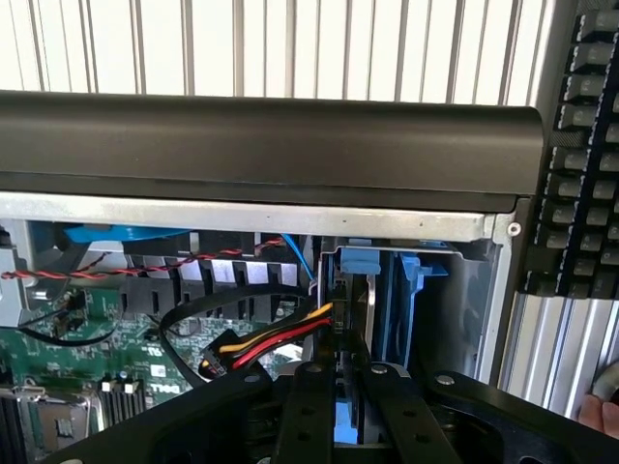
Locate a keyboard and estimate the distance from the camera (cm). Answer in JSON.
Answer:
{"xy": [580, 174], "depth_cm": 26.9}

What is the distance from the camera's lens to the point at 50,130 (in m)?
0.140

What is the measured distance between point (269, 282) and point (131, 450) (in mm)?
161

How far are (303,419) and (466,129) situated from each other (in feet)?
0.357

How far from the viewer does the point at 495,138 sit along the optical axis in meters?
0.132

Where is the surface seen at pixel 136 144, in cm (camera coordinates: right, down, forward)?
(-6.3, -3.4, 13.9)

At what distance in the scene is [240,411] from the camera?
9.2 cm

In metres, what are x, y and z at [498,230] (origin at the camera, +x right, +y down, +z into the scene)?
(0.069, -0.002, 0.138)

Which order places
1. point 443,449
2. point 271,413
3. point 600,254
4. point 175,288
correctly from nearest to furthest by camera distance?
1. point 443,449
2. point 271,413
3. point 175,288
4. point 600,254

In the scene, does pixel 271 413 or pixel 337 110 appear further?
pixel 337 110

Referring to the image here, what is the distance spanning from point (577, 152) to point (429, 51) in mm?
127

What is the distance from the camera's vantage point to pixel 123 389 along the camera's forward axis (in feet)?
1.084

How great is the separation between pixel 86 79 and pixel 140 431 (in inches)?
12.44

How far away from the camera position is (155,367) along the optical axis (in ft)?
1.120

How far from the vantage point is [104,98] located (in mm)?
143

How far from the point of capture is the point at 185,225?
0.146 meters

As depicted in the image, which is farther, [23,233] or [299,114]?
[23,233]

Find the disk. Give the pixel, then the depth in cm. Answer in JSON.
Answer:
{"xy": [357, 307], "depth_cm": 17.0}

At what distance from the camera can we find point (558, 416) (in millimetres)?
84
